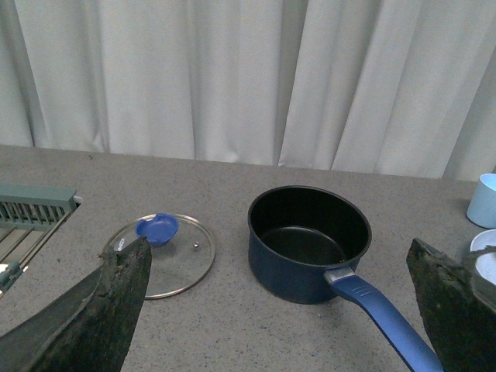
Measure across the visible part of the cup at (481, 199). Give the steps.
True size: about 9.6 cm
Opposite edges: (481, 176), (481, 226)
Size in the image = 226 - 176 = 50 px
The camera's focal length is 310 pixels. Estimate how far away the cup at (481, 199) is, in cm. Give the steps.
Distance from the camera = focal length * true size / size in the image = 310 * 9.6 / 50 = 59.5 cm
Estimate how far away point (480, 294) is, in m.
0.072
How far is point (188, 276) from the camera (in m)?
0.442
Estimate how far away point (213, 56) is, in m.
0.613
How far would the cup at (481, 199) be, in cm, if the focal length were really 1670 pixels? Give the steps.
Distance from the camera = focal length * true size / size in the image = 1670 * 9.6 / 50 = 320.6 cm
